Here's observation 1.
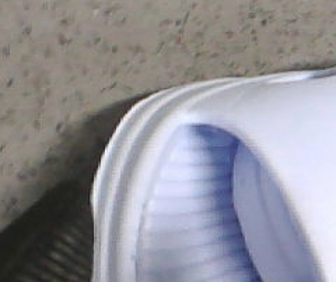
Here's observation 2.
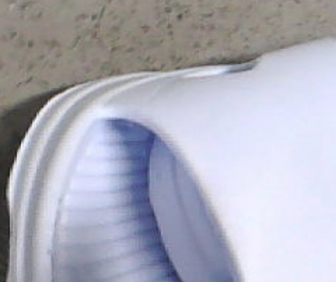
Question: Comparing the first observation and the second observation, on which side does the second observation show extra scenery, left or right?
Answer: right

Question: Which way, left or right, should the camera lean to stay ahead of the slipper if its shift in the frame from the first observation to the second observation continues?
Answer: left

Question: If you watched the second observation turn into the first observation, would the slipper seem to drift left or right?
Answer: right

